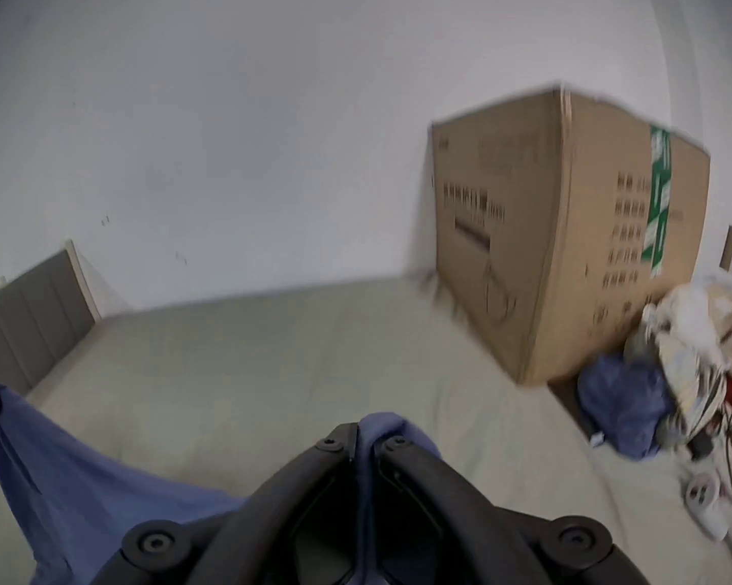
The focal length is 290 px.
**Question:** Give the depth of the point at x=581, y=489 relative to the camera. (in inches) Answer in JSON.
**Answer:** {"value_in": 10.5}

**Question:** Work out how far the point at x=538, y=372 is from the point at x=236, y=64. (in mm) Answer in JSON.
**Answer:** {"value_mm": 1173}

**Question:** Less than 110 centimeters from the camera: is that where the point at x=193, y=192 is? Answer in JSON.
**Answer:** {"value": true}

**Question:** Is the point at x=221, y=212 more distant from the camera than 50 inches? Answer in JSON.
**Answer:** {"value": false}

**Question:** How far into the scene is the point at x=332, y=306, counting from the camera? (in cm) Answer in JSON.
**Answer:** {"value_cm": 84.0}

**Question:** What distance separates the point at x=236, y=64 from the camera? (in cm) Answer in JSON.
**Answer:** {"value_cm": 67.9}

